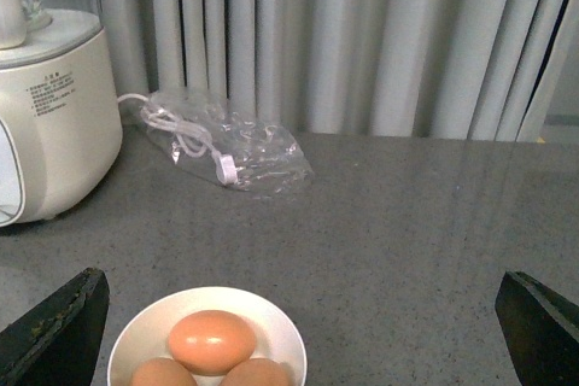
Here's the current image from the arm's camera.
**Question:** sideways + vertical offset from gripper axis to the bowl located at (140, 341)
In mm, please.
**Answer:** 82 left, 176 down

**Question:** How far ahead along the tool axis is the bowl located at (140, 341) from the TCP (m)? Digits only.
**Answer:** 0.137

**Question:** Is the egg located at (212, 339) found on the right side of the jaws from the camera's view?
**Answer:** no

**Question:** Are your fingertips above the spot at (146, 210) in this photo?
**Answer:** no

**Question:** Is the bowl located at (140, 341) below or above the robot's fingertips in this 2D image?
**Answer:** below

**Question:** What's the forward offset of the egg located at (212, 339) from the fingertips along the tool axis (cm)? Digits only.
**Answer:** 13.7

